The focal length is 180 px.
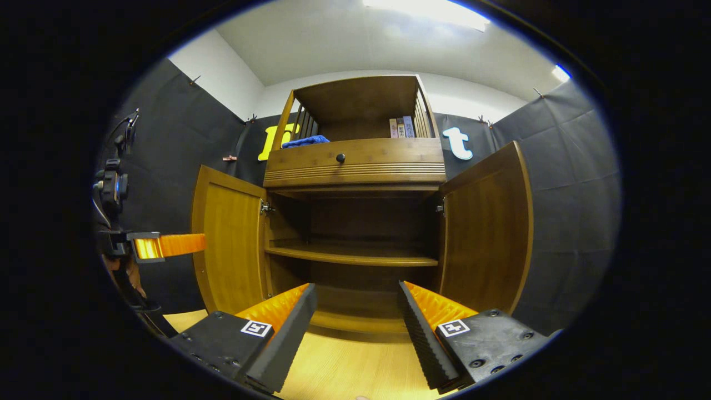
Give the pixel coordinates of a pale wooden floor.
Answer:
[344, 372]

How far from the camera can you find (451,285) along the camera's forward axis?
0.33 meters

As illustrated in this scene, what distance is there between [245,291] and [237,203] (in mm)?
291

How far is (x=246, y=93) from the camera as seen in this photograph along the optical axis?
153.9cm

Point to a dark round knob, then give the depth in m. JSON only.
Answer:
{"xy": [340, 157], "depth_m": 0.480}

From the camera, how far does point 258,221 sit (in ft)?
1.60

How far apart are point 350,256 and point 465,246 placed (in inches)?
12.44

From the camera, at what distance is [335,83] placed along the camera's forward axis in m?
0.65

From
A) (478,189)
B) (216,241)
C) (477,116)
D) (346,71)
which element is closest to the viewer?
(478,189)

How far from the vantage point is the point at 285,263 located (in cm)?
62.0

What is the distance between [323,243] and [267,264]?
335 mm

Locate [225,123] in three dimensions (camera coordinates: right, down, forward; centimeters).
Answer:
(-92.4, -64.6, 88.7)

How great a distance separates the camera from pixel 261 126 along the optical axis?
3.581ft

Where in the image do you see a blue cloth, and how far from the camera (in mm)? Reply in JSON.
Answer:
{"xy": [303, 141], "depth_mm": 591}

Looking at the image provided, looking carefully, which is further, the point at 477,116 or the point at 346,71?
the point at 346,71

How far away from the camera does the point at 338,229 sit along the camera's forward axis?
843 millimetres

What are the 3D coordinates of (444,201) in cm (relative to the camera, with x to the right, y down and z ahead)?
(22.0, -0.8, 41.0)

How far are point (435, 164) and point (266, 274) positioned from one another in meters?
0.65

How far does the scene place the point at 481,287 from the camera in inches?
8.23

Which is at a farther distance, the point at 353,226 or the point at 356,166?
the point at 353,226
